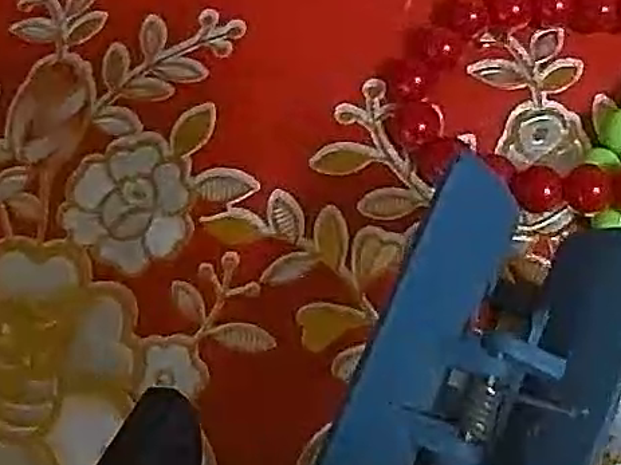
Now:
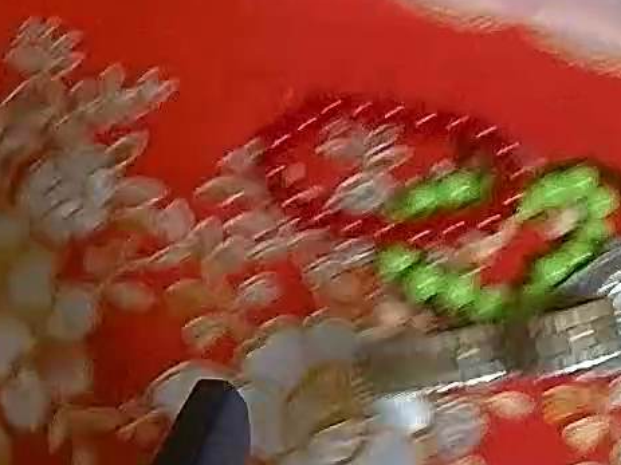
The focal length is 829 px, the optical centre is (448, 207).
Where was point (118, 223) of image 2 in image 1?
[205, 236]
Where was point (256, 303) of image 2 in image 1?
hidden
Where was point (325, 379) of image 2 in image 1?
hidden
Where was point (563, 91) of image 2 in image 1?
out of view
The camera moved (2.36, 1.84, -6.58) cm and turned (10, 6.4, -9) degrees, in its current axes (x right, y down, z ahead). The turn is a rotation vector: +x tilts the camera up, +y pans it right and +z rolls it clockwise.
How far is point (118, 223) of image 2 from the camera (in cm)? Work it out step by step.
Same point in image 1: (205, 236)
Lens distortion: too large to triangulate
Depth by eye ~ 21.2 cm
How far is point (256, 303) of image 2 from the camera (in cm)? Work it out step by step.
Same point in image 1: hidden, so can't triangulate
Depth by eye ~ 21.2 cm
